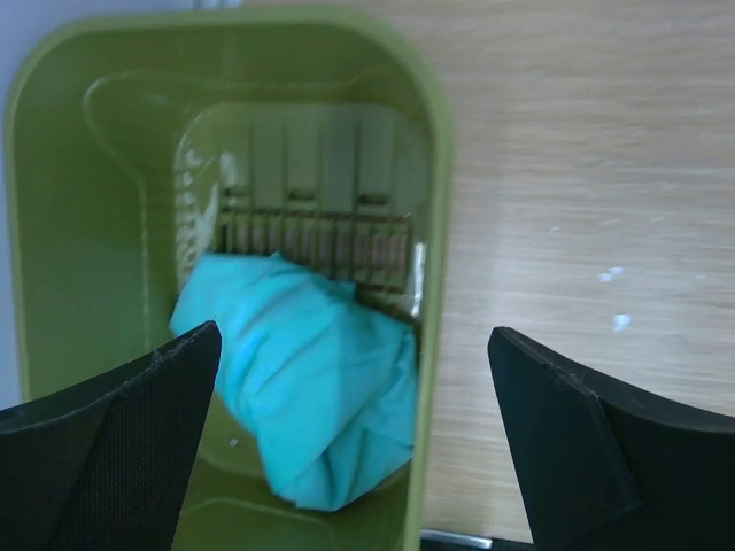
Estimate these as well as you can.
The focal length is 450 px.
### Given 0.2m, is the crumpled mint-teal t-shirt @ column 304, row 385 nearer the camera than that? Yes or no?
no

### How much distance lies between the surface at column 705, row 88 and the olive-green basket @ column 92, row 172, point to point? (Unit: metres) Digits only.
0.469

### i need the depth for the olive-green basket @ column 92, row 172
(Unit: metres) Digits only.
0.326

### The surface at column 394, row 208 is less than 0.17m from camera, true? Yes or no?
no

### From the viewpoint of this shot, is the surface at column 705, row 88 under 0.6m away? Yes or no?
yes

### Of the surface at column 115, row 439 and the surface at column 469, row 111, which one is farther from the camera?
surface at column 469, row 111

